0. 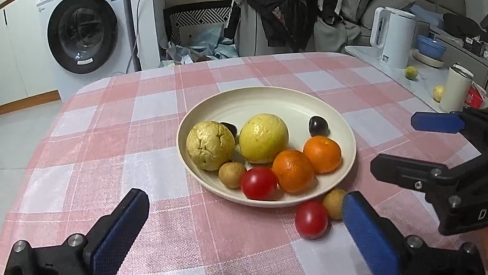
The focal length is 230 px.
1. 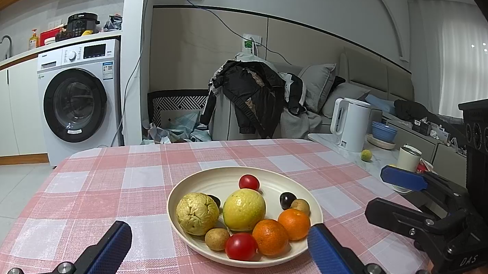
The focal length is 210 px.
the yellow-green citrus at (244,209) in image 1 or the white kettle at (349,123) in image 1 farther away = white kettle
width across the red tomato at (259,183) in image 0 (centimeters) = 3
